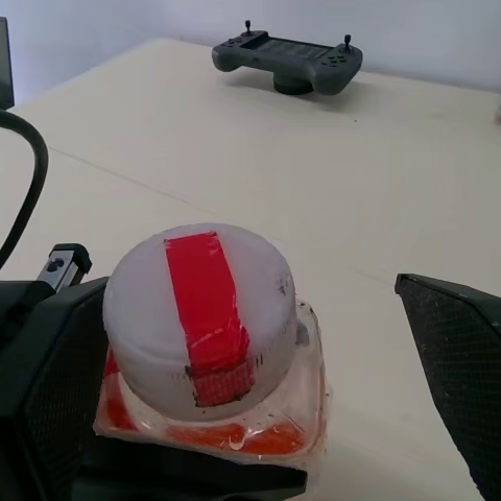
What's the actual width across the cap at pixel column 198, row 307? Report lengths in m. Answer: 0.037 metres
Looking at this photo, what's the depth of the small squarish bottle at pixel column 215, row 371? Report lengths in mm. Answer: 76 millimetres
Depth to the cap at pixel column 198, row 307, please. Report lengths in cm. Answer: 7.7 centimetres
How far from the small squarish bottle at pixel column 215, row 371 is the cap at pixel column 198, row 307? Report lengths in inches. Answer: 0.5 inches
